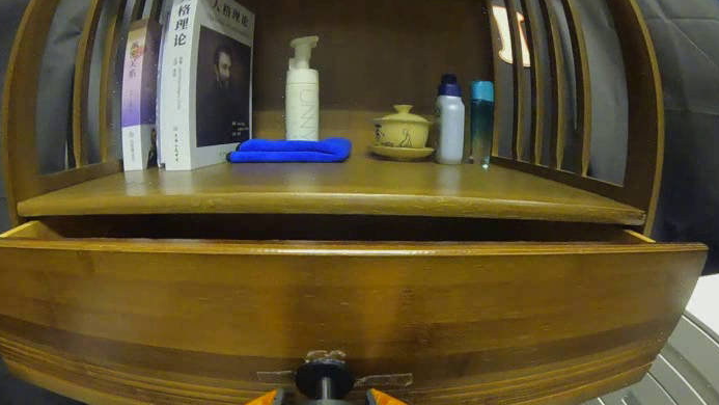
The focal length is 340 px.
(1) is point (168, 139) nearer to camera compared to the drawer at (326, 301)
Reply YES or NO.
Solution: NO
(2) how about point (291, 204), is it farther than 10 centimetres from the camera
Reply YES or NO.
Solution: YES
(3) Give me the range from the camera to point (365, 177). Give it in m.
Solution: 0.281 metres
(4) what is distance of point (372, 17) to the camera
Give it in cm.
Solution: 49.4 centimetres
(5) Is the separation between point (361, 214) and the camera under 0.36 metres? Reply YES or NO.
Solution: YES
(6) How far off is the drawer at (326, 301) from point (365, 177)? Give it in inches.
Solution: 6.5 inches
